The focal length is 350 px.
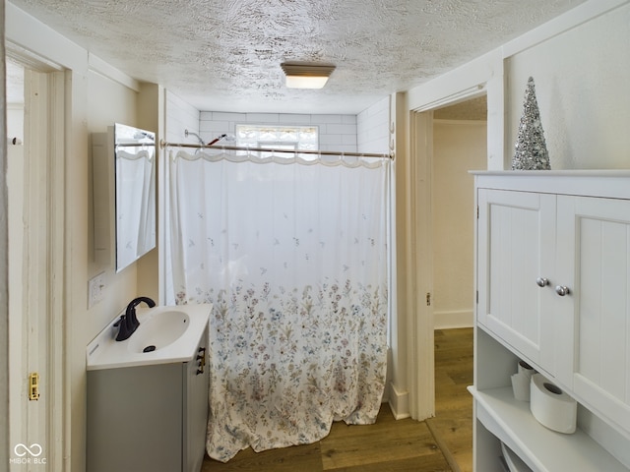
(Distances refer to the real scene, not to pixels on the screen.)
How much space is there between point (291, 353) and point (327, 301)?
1.37ft

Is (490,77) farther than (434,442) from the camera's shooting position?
No

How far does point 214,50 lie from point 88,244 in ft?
3.39

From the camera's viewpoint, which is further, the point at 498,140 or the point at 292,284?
the point at 292,284

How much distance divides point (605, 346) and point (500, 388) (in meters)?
0.66

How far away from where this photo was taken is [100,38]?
4.64ft

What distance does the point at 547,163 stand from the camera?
1.14m

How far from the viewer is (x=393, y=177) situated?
7.79 feet

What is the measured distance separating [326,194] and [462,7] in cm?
132

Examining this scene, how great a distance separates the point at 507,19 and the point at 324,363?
2.07 meters

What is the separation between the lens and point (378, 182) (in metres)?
2.38

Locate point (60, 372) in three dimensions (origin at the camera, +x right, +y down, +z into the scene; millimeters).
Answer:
(-1016, 544, 1382)

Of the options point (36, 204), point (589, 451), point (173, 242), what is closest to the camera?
point (589, 451)

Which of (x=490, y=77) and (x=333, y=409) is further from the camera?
(x=333, y=409)

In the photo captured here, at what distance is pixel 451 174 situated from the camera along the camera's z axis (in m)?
3.81

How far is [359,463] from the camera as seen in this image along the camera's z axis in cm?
201

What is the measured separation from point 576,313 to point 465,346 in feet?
9.43

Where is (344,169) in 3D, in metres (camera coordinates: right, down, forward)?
(0.19, -0.44, 2.31)

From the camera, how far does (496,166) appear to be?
156cm

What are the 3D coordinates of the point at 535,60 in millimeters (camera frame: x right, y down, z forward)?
(855, -683, 1346)

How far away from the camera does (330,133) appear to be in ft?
10.7

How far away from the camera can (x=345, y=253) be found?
2.35 m

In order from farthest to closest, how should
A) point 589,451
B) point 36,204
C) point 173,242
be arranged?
point 173,242 → point 36,204 → point 589,451
